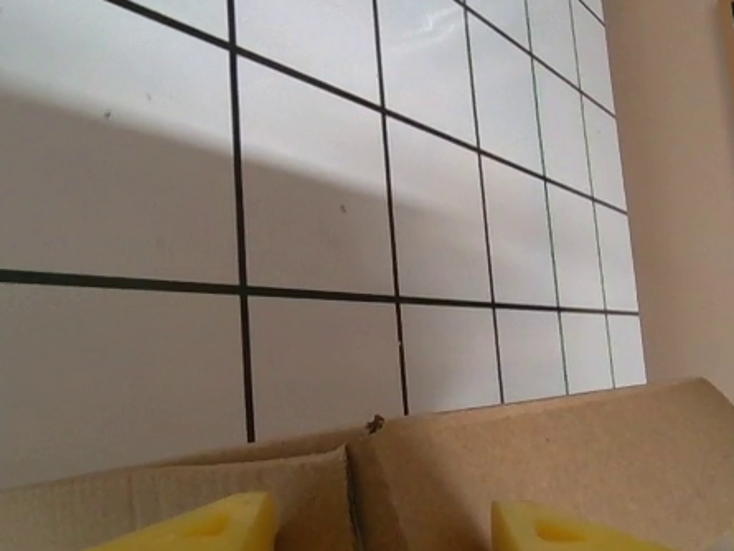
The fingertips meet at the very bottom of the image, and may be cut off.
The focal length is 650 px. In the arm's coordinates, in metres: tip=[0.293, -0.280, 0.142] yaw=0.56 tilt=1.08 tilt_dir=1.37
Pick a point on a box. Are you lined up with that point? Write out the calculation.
Box: pixel (385, 502)
Going straight down, the gripper lands at: (379, 530)
Offset right in the picture ≈ -0.006 m
Offset up in the picture ≈ 0.004 m
Picture right, in the arm's axes = (cos(yaw), sin(yaw)) = (cos(0.56), sin(0.56)) = (0.847, 0.531)
Picture up, in the arm's axes = (-sin(yaw), cos(yaw)) = (-0.531, 0.847)
Move = offset right × picture right + offset up × picture up = -0.006 × (0.847, 0.531) + 0.004 × (-0.531, 0.847) = (-0.007, 0.000) m
New position = tip + move = (0.293, -0.280) + (-0.007, 0.000) = (0.286, -0.280) m
Distance to move = √((-0.007)² + 0.000²) = 0.007 m
Lined up (within 0.02 m)? 0.007 < 0.02, so yes
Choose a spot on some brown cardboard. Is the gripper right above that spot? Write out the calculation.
Brown cardboard: pixel (12, 532)
Going straight down, the gripper lands at: (379, 530)
Offset right in the picture ≈ -0.003 m
Offset up in the picture ≈ -0.009 m
Picture right, in the arm's axes = (cos(yaw), sin(yaw)) = (cos(0.56), sin(0.56)) = (0.847, 0.531)
Picture up, in the arm's axes = (-sin(yaw), cos(yaw)) = (-0.531, 0.847)
Move = offset right × picture right + offset up × picture up = -0.003 × (0.847, 0.531) + (-0.009) × (-0.531, 0.847) = (0.002, -0.009) m
New position = tip + move = (0.293, -0.280) + (0.002, -0.009) = (0.295, -0.289) m
Distance to move = √(0.002² + (-0.009)²) = 0.009 m
Lined up (within 0.02 m)? 0.009 < 0.02, so yes
